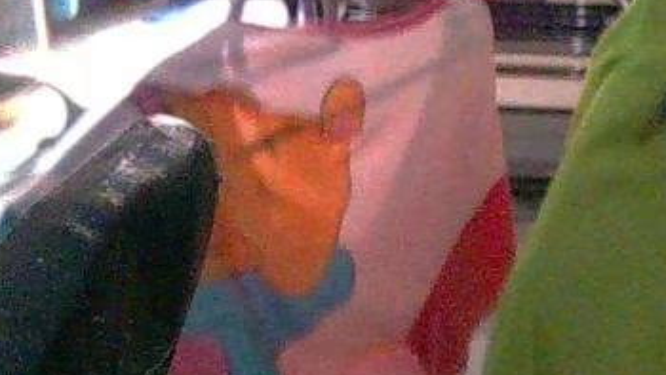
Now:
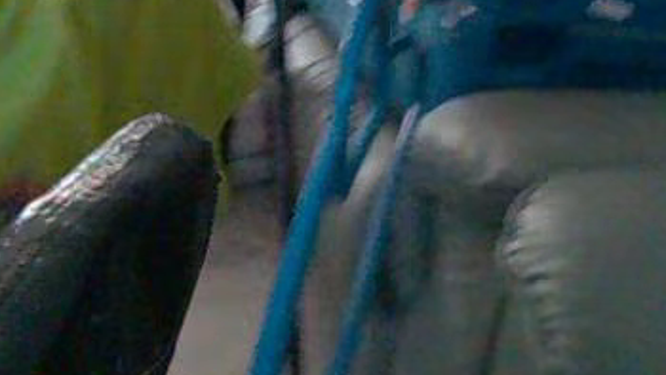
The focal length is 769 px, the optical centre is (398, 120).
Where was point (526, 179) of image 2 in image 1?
out of view
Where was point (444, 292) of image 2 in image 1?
out of view
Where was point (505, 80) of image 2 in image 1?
out of view
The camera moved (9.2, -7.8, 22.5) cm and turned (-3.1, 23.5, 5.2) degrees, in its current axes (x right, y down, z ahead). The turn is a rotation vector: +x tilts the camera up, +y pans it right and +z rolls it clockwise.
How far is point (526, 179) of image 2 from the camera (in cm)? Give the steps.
Same point in image 1: out of view, so can't triangulate
Depth ≈ 62.1 cm
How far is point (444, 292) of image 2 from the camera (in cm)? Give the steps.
Same point in image 1: out of view, so can't triangulate
Depth ≈ 74.6 cm
